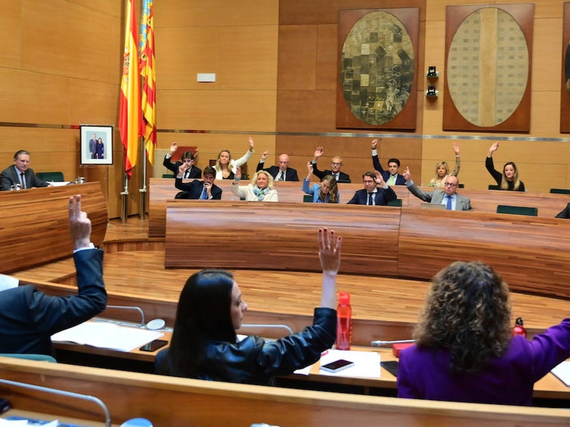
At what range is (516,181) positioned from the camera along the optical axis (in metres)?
8.42

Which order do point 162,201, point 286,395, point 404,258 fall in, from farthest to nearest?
point 162,201 → point 404,258 → point 286,395

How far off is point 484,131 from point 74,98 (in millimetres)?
6191

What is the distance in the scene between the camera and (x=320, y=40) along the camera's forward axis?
10727 millimetres

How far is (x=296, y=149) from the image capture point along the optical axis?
36.0 ft

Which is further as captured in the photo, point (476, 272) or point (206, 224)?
point (206, 224)

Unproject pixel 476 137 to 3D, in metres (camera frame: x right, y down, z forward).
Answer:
(2.94, -1.17, 10.02)

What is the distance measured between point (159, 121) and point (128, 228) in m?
2.68

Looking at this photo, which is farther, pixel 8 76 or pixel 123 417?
pixel 8 76

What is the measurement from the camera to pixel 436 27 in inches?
400

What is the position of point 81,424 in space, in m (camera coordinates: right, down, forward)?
(-0.53, 0.55, 1.74)

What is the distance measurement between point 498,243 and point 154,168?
7152mm

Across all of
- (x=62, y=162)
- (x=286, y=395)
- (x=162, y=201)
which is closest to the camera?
(x=286, y=395)

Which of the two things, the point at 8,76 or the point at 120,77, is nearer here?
the point at 8,76

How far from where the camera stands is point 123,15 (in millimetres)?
10939

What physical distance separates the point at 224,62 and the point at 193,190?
13.7ft

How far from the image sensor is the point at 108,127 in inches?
405

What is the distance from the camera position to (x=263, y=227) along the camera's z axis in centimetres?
616

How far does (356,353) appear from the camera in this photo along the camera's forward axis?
10.6 feet

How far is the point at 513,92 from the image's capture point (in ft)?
32.2

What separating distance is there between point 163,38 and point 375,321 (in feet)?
30.0

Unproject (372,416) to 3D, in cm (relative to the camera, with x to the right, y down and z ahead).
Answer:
(21, 49, 157)

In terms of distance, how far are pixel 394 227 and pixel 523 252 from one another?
1.14 metres
